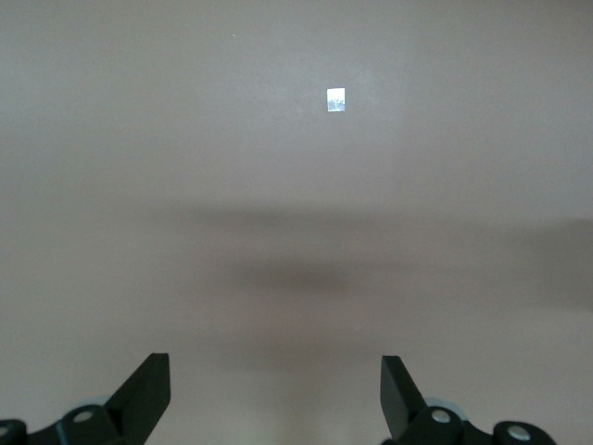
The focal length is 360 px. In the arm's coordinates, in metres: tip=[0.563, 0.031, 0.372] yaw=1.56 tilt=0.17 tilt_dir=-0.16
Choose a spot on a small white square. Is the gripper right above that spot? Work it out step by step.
Small white square: at (336, 95)
Where the gripper would land: (298, 203)
Offset right in the picture: about 0.055 m
Offset up in the picture: about 0.153 m
Picture right, in the arm's axes = (cos(yaw), sin(yaw)) = (cos(1.56), sin(1.56)) = (0.011, 1.000)
Picture up, in the arm's axes = (-sin(yaw), cos(yaw)) = (-1.000, 0.011)
Move = offset right * picture right + offset up * picture up = 0.055 * (0.011, 1.000) + 0.153 * (-1.000, 0.011) = (-0.152, 0.057) m
New position = tip + move = (0.563, 0.031) + (-0.152, 0.057) = (0.411, 0.088) m
Distance to move = sqrt((-0.152)^2 + 0.057^2) = 0.162 m
Lined up (within 0.02 m)? 0.162 >= 0.02, so no
